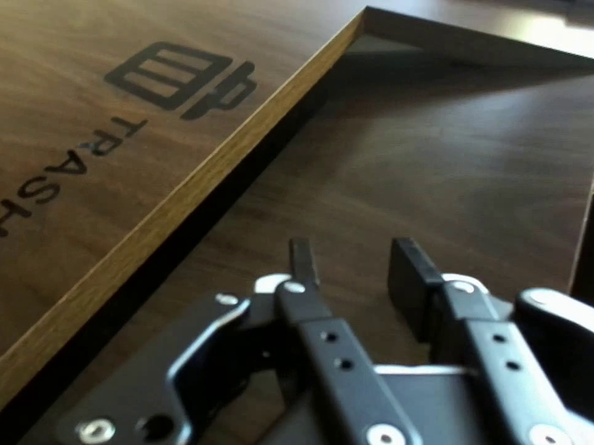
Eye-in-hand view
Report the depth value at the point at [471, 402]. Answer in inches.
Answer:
approximately 3.5 in
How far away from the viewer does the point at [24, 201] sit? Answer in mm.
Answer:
approximately 180 mm
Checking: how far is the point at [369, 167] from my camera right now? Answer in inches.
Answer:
approximately 8.4 in
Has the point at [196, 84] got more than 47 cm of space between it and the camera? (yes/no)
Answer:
no
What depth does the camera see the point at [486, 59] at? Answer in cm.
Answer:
approximately 27.5 cm
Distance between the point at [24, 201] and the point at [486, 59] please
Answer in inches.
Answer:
approximately 10.1 in
